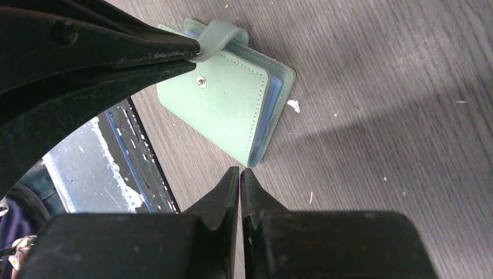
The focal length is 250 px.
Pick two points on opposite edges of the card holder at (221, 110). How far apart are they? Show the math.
Real size ≈ 7.8 cm
Edges: (187, 122), (248, 40)
Size in pixels = √((248 - 187)² + (122 - 40)²) = 102 px
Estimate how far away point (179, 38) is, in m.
0.14
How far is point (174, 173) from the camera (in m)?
0.28
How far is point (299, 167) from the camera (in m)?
0.17
